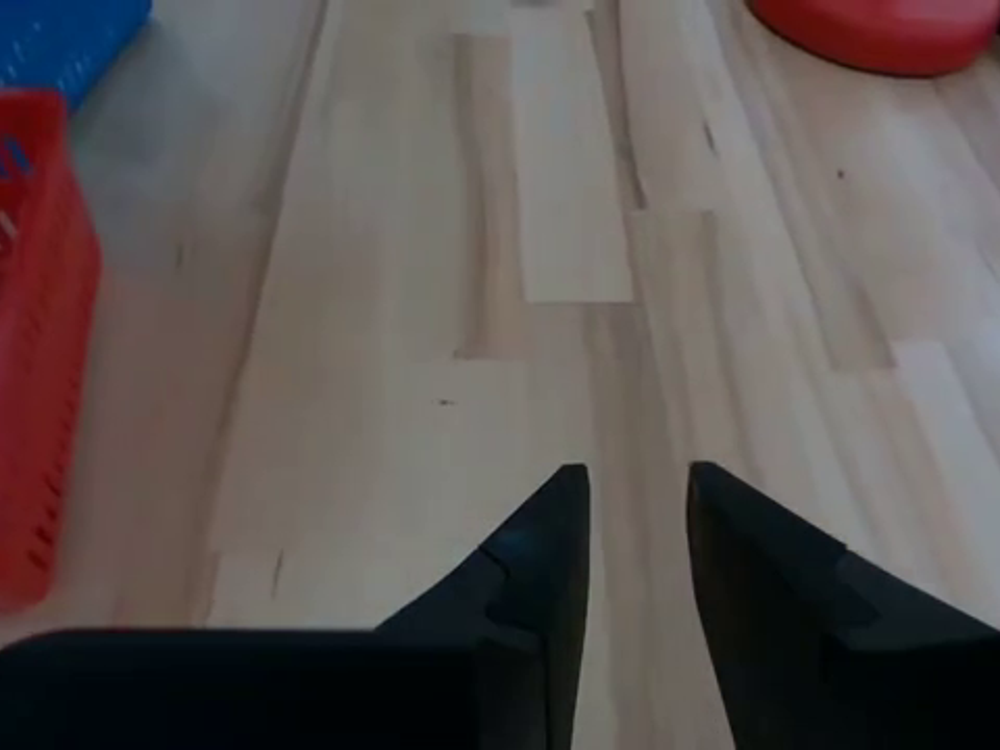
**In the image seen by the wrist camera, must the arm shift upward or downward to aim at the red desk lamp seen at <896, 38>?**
up

